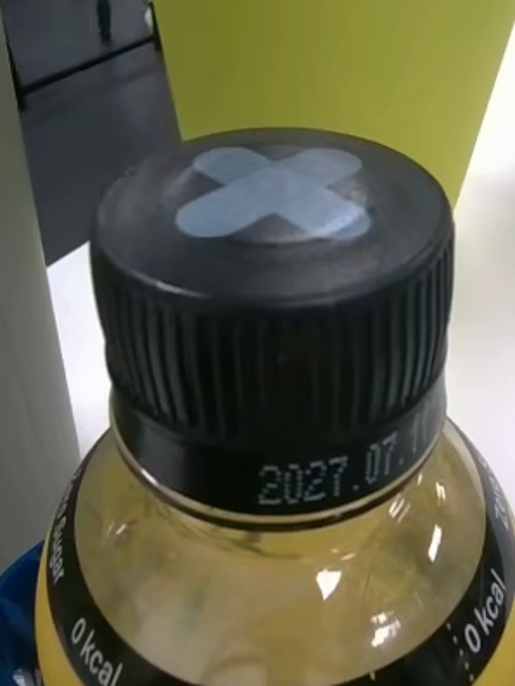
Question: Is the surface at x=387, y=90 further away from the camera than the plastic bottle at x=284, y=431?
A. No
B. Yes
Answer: B

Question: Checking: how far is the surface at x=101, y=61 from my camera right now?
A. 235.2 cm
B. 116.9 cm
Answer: A

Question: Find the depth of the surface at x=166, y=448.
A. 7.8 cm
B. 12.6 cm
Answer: A

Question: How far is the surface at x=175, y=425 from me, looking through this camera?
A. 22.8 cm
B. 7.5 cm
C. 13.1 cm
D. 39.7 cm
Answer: B

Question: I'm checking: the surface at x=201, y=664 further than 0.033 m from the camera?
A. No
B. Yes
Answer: B

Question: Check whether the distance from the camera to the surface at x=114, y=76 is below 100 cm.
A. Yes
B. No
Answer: B

